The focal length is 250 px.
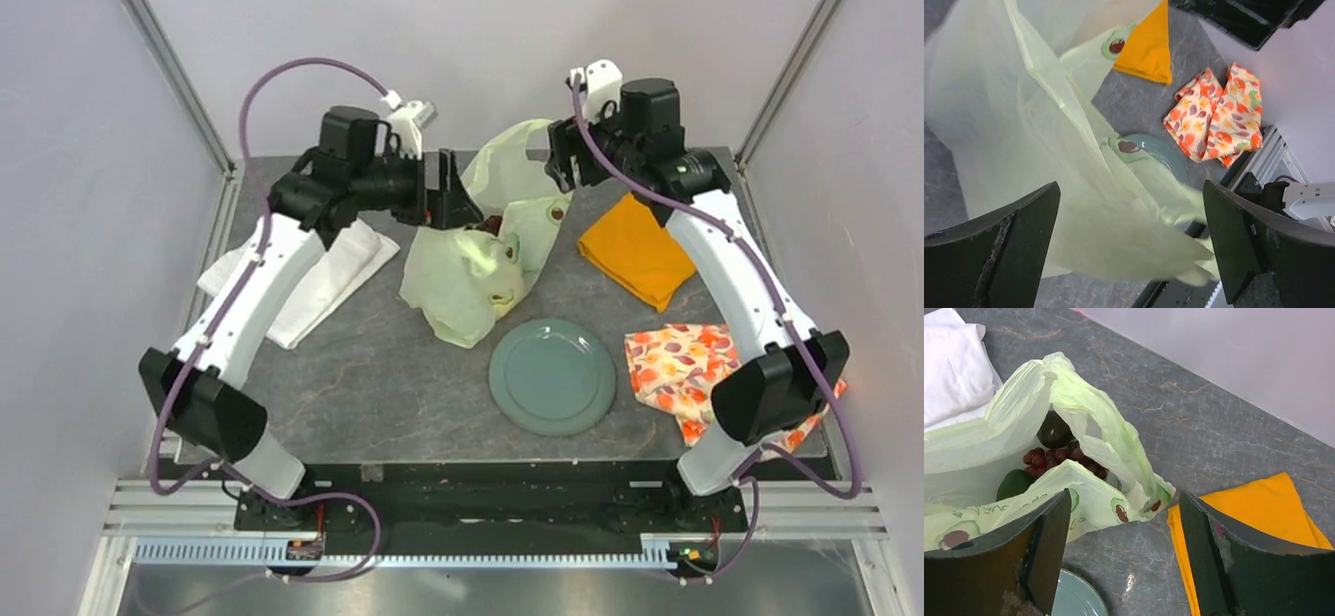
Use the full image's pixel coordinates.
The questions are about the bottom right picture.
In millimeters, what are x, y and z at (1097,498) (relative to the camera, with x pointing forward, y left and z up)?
(289, 36, -41)

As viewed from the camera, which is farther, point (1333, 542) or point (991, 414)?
point (1333, 542)

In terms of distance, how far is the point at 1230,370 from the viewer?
1.551 feet

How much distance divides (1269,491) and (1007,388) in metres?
0.45

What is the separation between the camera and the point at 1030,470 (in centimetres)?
40.1

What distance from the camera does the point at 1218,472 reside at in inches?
18.59

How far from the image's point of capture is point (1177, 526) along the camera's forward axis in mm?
423

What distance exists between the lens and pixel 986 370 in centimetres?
47.9

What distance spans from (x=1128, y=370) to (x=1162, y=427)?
0.14 meters

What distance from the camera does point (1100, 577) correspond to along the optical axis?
0.42m

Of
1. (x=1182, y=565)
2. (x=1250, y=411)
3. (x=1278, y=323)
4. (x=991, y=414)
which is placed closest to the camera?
(x=991, y=414)

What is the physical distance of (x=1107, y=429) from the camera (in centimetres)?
20.1

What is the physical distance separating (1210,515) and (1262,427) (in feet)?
1.54

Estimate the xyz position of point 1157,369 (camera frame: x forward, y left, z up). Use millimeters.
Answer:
(524, -61, 195)

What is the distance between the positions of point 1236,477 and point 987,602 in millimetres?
473

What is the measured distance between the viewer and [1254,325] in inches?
14.77

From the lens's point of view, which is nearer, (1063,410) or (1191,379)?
(1063,410)
